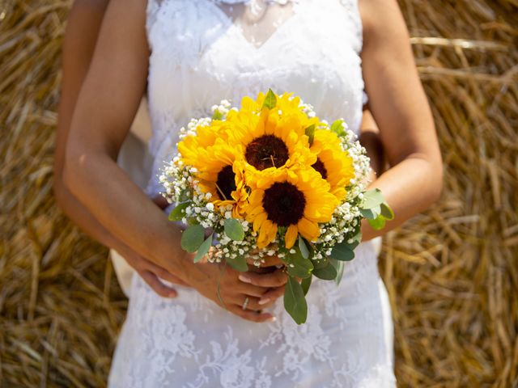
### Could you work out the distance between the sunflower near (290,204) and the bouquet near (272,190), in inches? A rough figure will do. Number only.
1

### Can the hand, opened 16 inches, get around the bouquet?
Yes

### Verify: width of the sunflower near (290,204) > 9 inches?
No

